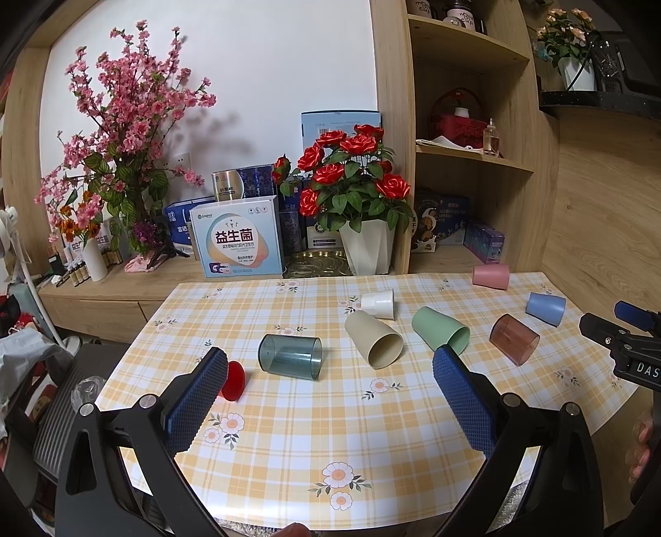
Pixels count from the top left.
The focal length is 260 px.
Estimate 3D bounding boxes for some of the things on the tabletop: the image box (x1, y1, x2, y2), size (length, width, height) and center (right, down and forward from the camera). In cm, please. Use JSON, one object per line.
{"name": "teal transparent cup", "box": [258, 334, 323, 380], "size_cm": [9.5, 5.4, 6.9], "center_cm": [-6.5, 14.9, 39.2]}
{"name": "beige cup", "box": [345, 310, 403, 369], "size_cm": [8.6, 8.1, 7.1], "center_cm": [7.6, 12.0, 43.6]}

